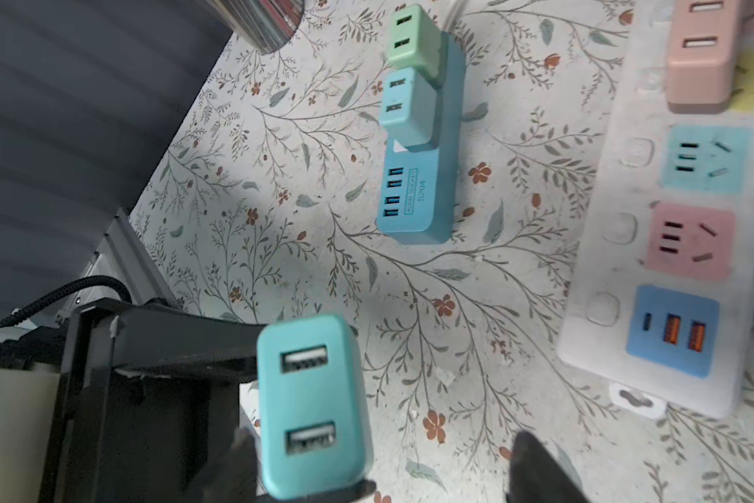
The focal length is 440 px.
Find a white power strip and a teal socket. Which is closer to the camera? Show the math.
White power strip: at (752, 256), depth ≈ 20.1 cm
Teal socket: at (704, 160), depth ≈ 22.4 cm
Comparison: 20.1 < 22.4
Closer to the camera: white power strip
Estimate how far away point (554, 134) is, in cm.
30.6
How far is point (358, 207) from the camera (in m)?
0.388
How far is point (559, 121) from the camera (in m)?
0.306
